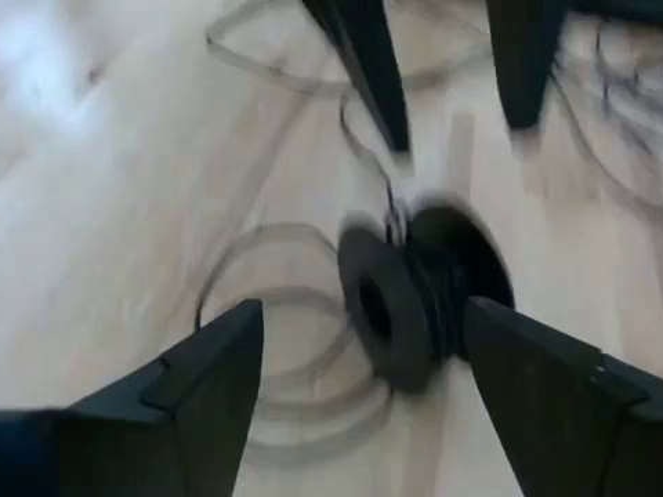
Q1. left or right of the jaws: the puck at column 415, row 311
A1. Right, I think.

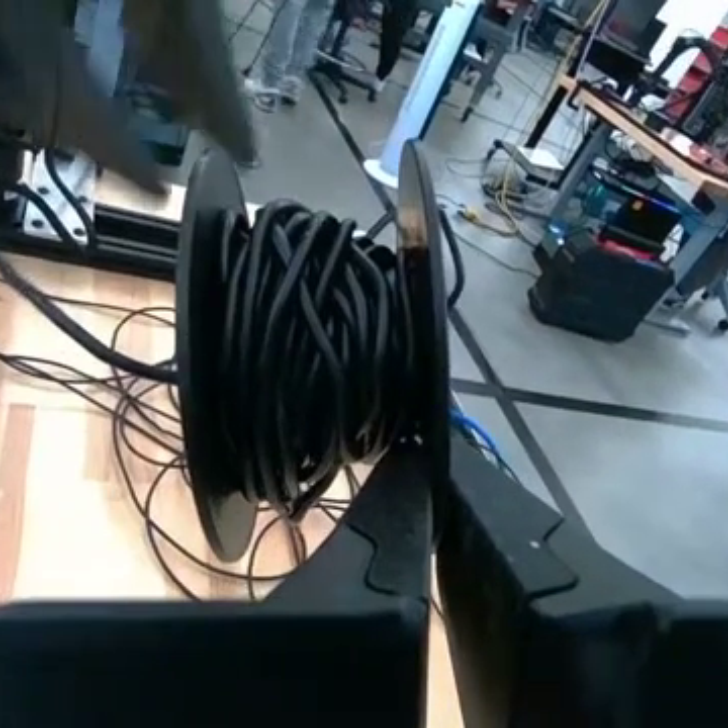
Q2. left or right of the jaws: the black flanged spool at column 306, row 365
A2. Left, I think.

